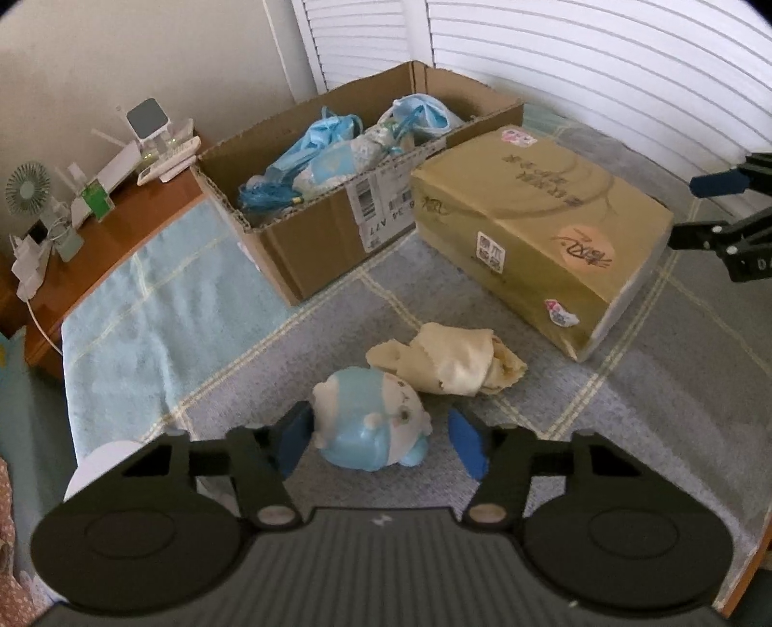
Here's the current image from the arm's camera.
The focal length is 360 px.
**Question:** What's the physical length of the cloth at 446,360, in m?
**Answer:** 0.083 m

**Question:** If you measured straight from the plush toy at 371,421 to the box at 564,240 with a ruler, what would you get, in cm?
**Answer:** 11.5 cm

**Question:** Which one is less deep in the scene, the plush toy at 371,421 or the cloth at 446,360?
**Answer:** the plush toy

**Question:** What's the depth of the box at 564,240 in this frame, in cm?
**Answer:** 14.5 cm

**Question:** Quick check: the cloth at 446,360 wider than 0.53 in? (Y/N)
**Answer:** Y

